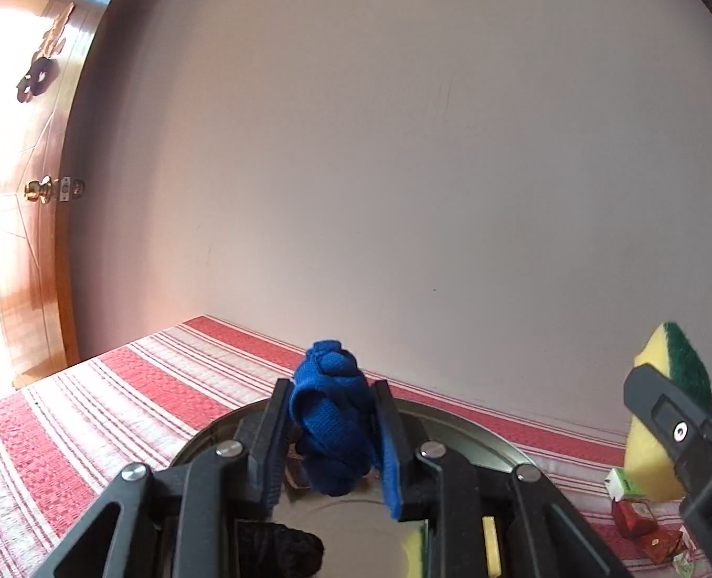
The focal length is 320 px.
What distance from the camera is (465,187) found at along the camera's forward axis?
0.38 metres

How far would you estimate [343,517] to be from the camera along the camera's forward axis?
0.20 meters

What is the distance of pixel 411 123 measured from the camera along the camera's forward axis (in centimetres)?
38.4

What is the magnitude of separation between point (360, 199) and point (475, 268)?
0.18 m

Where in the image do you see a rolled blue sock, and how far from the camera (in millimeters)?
(335, 421), 88 millimeters

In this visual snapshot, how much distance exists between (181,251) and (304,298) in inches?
10.21

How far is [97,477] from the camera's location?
0.16m

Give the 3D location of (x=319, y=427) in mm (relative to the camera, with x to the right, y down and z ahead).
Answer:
(-10, 41, 88)

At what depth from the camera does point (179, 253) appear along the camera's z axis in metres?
0.53

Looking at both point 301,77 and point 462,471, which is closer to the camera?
point 462,471

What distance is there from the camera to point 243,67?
427 millimetres

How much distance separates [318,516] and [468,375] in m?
0.30

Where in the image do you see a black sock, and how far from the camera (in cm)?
(282, 553), 11.9 cm

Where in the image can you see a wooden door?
(33, 222)

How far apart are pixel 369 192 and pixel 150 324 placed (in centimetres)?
52.6

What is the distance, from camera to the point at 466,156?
0.37 meters

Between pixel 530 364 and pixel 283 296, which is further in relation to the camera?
pixel 283 296

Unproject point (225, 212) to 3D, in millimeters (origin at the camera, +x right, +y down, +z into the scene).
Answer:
(-209, -127, 483)

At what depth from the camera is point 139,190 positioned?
1.735 feet

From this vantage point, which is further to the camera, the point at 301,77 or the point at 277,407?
the point at 301,77

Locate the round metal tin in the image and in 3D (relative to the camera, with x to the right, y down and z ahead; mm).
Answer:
[487,434], at (112, 119, 233)
